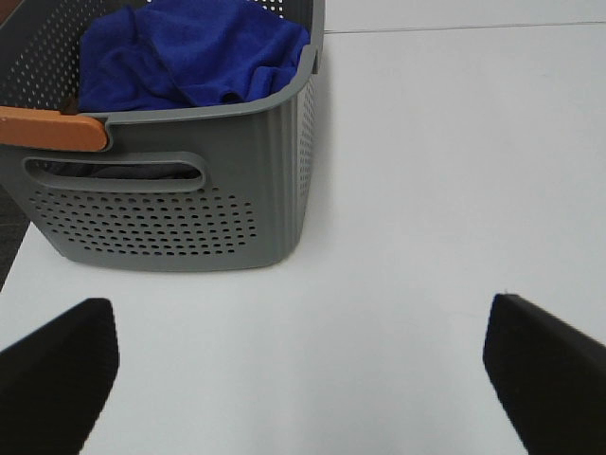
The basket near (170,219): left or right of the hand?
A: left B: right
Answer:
A
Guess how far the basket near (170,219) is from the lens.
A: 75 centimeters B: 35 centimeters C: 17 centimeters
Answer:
B
